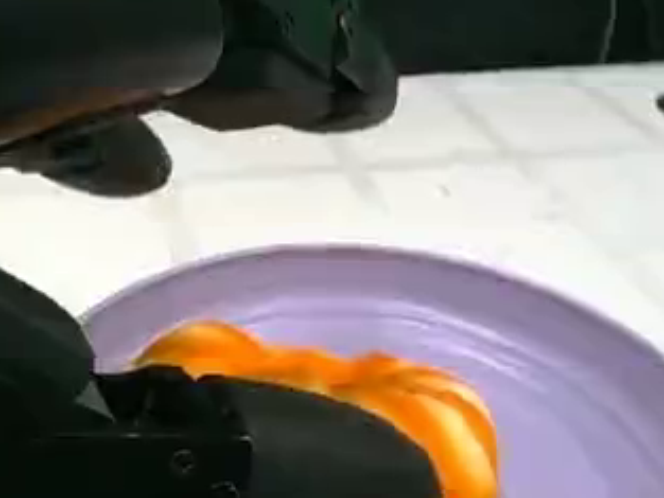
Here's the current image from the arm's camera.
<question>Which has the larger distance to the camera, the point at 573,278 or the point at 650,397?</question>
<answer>point at 573,278</answer>
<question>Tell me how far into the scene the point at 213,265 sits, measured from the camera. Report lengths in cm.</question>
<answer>28.1</answer>
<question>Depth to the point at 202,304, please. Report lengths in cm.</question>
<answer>27.7</answer>
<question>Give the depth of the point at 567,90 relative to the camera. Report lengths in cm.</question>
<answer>52.5</answer>
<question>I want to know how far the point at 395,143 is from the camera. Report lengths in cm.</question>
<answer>44.6</answer>
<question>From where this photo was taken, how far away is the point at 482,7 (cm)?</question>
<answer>52.8</answer>
